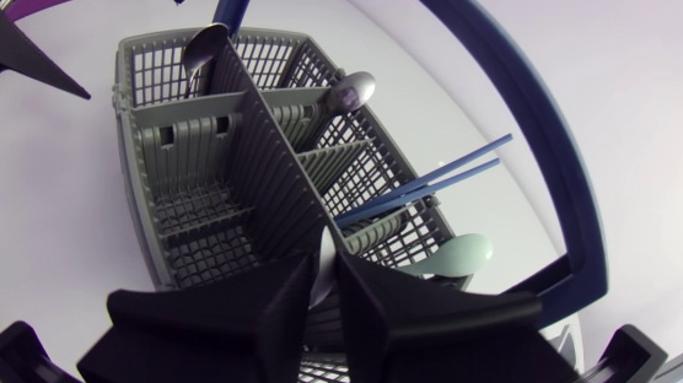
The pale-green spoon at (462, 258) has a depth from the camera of 15.0 cm.
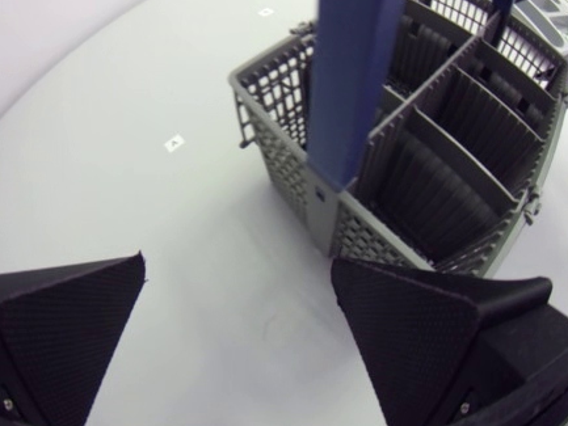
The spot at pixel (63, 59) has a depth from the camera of 37.8 cm.
